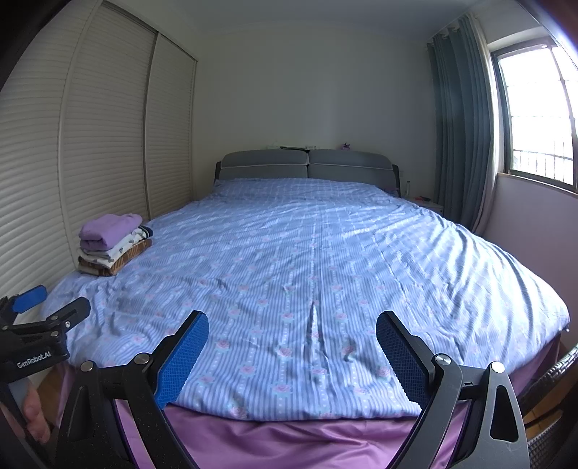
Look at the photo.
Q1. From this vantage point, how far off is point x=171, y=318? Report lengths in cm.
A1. From the viewpoint of this photo, point x=171, y=318 is 37.1 cm away.

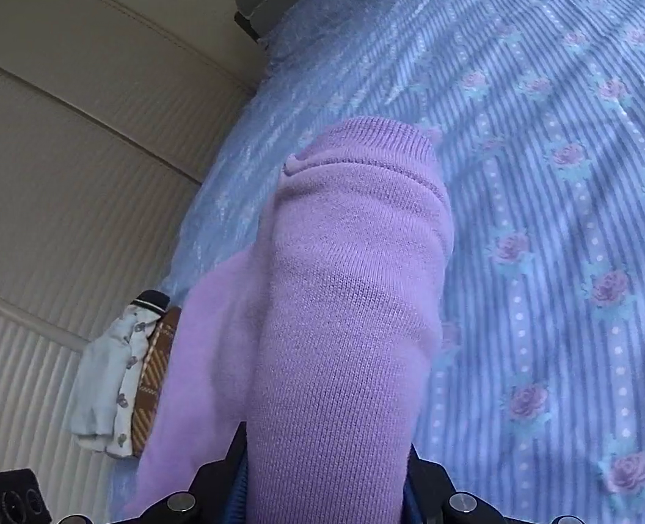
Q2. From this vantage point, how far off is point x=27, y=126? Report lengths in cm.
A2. From the viewpoint of this photo, point x=27, y=126 is 113.5 cm away.

